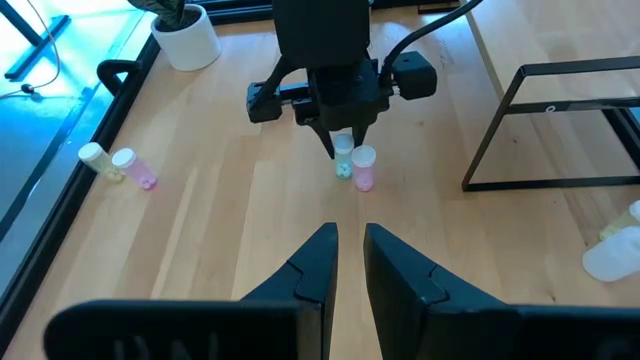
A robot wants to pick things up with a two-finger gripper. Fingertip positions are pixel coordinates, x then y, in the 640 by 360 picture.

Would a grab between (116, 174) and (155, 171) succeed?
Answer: Yes

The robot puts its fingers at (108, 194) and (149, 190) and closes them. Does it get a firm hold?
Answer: No

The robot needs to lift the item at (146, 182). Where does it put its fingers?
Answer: [[120, 183], [152, 159]]

